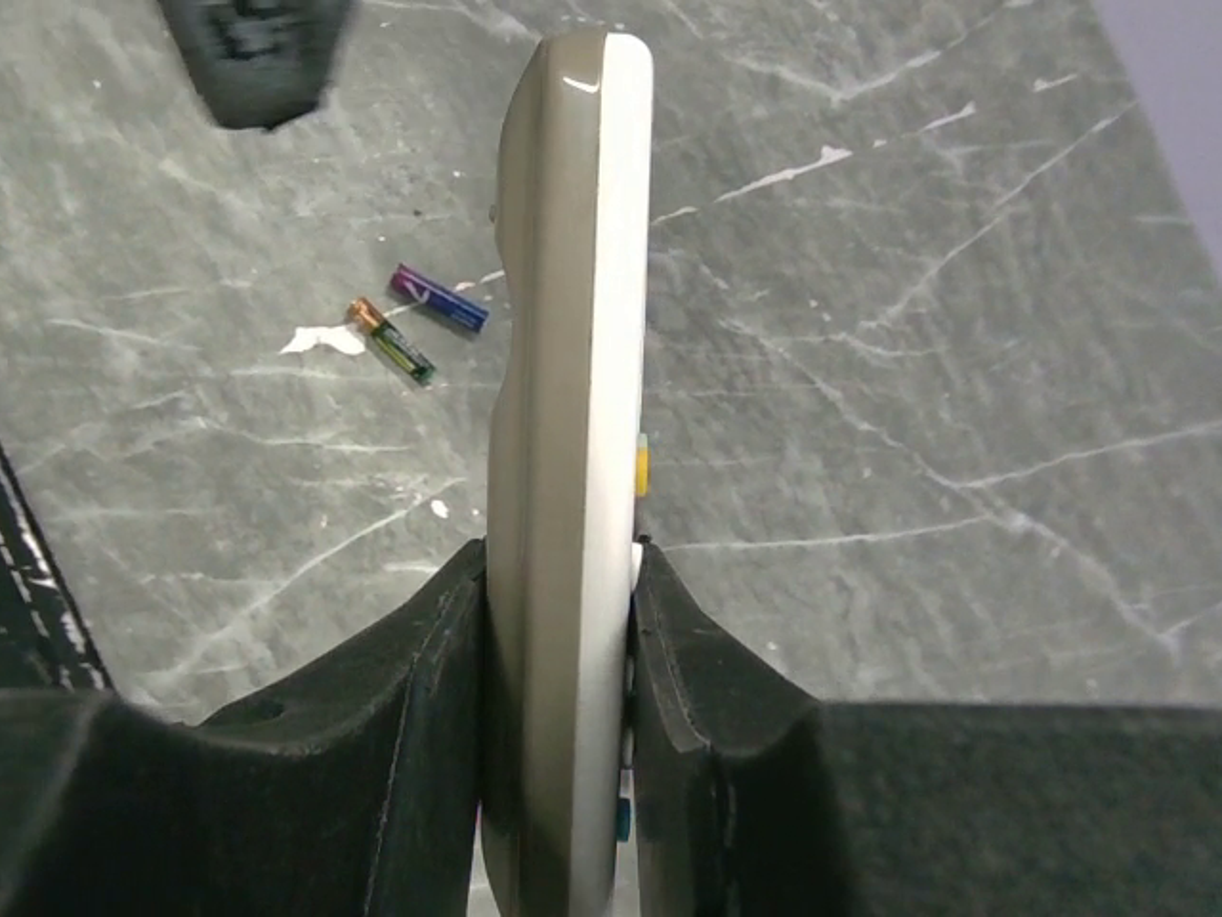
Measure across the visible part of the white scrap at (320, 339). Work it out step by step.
Physical span: about 2.8 cm
Edges: (293, 339), (363, 339)
Span in pixels = 363 - 293 = 70 px
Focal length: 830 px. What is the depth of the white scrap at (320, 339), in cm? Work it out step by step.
Distance from the camera = focal length * physical span / span in pixels = 830 * 2.8 / 70 = 33.2 cm
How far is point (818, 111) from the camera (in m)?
0.462
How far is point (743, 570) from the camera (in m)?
0.398
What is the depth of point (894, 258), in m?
0.467
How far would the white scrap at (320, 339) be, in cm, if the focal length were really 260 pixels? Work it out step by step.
Distance from the camera = focal length * physical span / span in pixels = 260 * 2.8 / 70 = 10.4 cm
